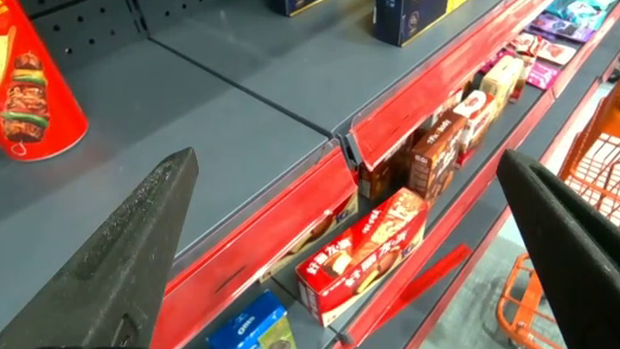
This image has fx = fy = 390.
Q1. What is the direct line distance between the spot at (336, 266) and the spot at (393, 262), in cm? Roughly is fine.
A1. Looks like 13 centimeters.

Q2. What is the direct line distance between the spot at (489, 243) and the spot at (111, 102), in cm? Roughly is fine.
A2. Looks like 103 centimeters.

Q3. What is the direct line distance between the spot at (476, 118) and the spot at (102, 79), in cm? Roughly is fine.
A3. Looks like 62 centimeters.

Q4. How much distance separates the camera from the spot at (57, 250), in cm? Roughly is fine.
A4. The depth is 25 centimeters.

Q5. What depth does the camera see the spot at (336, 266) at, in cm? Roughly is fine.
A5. 56 centimeters from the camera.

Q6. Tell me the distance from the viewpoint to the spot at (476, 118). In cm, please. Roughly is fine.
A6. Close to 73 centimeters.

